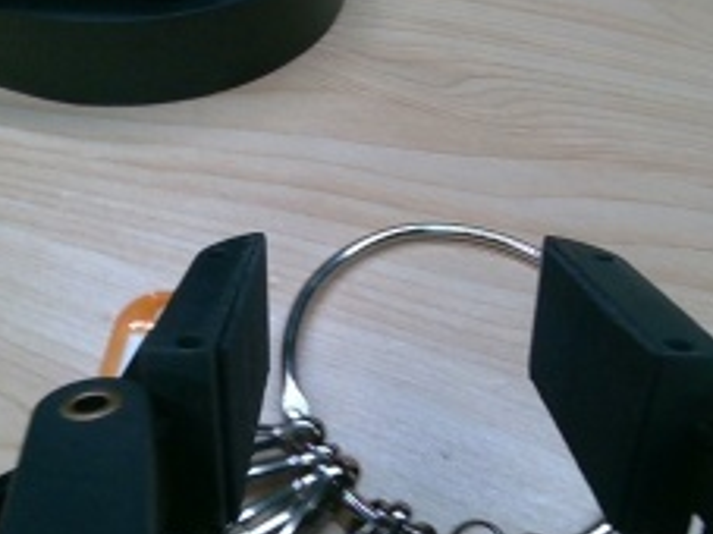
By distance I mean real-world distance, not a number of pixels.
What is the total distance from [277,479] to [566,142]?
0.135 m

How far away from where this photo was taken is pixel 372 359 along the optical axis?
0.160 m

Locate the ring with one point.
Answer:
(438, 243)

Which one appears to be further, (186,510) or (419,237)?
(419,237)

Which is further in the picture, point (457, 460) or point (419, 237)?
point (419, 237)

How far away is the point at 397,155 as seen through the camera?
0.664 ft

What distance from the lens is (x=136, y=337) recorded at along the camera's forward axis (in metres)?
0.158

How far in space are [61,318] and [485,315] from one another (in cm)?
10.2

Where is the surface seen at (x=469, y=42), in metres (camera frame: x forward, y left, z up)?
(0.240, -0.040, 0.079)

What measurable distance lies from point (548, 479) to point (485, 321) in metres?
0.040

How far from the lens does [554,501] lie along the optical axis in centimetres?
14.2

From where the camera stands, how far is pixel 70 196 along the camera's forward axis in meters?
0.185

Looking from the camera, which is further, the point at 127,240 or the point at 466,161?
the point at 466,161

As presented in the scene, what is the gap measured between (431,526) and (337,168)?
0.103 meters

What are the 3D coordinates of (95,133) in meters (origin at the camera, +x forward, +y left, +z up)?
(0.200, 0.077, 0.039)

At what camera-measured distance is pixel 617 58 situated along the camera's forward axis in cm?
24.0

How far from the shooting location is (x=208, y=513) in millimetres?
76

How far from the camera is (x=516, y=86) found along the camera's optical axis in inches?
8.91
